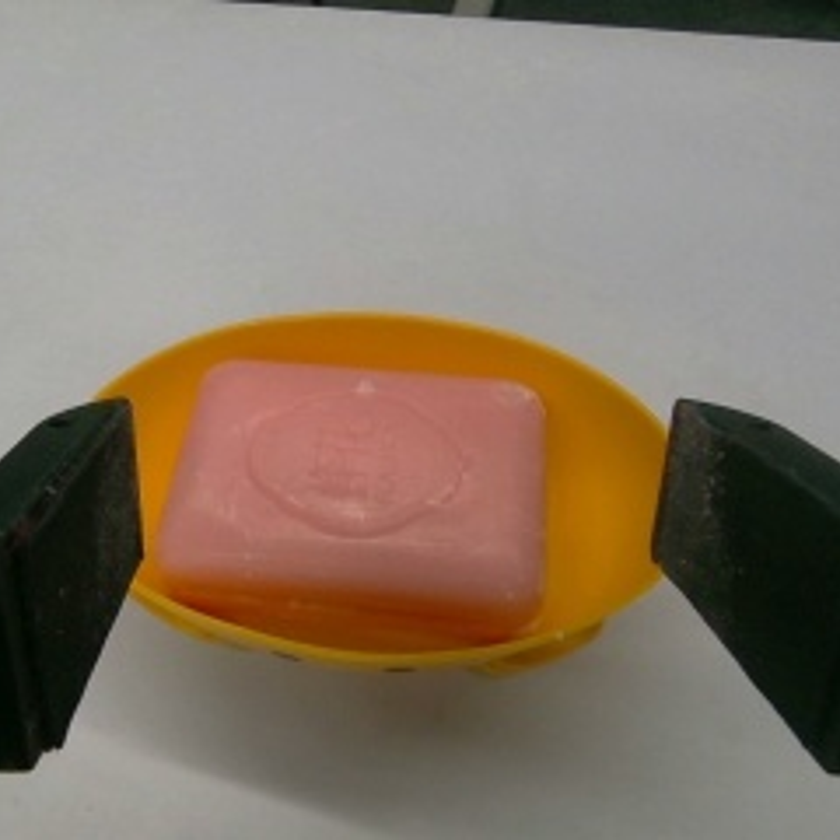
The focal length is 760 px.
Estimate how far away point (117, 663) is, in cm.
19.3
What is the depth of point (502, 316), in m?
0.24
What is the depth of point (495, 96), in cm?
29.0
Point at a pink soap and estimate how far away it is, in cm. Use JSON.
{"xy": [355, 523], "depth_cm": 14.7}
